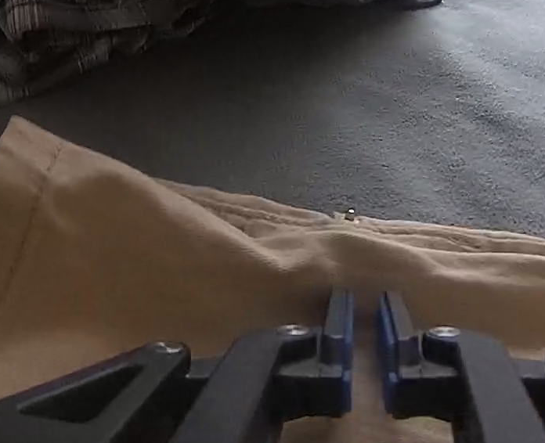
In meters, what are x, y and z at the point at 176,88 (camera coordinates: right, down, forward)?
(-0.046, -0.061, 0.265)

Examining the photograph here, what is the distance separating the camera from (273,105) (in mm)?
259

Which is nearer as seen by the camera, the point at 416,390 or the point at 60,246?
the point at 416,390

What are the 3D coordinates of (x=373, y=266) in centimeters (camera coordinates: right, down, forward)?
(2.7, 1.2, 15.5)

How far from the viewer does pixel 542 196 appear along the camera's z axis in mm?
222

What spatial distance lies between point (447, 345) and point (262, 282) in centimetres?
6.3

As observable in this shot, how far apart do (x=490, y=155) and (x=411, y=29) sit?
0.397ft

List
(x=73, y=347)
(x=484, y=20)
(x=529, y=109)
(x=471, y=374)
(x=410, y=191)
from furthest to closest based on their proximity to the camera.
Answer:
(x=484, y=20)
(x=529, y=109)
(x=410, y=191)
(x=73, y=347)
(x=471, y=374)

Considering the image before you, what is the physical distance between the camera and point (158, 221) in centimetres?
15.3

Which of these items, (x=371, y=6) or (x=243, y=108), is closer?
(x=243, y=108)

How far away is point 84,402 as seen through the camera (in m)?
0.08

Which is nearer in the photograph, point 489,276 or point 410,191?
point 489,276

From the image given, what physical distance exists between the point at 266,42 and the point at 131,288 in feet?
0.62

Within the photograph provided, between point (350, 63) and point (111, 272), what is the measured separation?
0.18m

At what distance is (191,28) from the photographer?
299mm

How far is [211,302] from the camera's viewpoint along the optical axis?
153mm

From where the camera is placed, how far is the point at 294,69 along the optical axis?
0.925 feet

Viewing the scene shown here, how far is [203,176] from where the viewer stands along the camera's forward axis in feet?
0.73

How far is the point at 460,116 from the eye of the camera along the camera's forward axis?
261mm

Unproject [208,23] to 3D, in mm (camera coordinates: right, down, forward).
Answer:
(-38, -110, 313)

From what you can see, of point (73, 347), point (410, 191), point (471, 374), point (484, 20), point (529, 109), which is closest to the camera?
point (471, 374)

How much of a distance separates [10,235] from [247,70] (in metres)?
0.16
